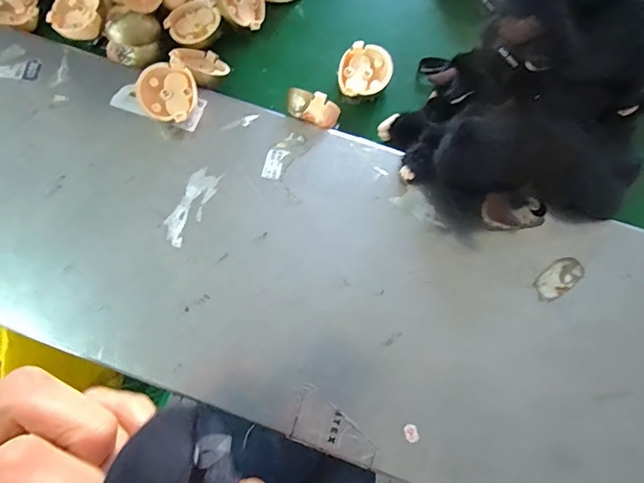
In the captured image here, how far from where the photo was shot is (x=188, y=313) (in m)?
0.34

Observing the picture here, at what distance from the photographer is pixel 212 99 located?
0.39 meters

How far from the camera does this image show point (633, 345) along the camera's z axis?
333 mm

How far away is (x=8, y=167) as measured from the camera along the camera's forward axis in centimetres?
37.6

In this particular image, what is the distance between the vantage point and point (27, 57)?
0.40 meters

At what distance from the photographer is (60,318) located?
13.50 inches

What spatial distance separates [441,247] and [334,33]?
24.2 cm

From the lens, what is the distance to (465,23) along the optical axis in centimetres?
43.1

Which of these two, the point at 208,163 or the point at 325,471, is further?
the point at 325,471

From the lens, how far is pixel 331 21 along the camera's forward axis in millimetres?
444

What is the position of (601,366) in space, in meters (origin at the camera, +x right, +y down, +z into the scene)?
(0.207, 0.092, 0.330)

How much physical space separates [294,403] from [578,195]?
0.27 meters

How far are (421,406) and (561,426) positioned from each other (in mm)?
101

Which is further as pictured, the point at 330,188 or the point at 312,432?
the point at 330,188

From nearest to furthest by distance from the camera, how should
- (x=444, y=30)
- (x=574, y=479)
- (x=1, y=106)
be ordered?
(x=574, y=479)
(x=1, y=106)
(x=444, y=30)

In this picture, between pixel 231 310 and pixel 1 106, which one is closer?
pixel 231 310

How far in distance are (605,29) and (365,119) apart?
0.19m

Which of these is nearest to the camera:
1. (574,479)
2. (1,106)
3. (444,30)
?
(574,479)

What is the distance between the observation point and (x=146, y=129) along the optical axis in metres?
0.39

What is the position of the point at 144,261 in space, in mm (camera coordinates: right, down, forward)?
(-140, 16, 351)

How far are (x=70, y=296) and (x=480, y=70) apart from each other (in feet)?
1.23

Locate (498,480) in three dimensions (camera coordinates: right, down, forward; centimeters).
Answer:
(12.6, 17.0, 31.6)

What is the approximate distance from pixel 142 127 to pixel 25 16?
16.8cm
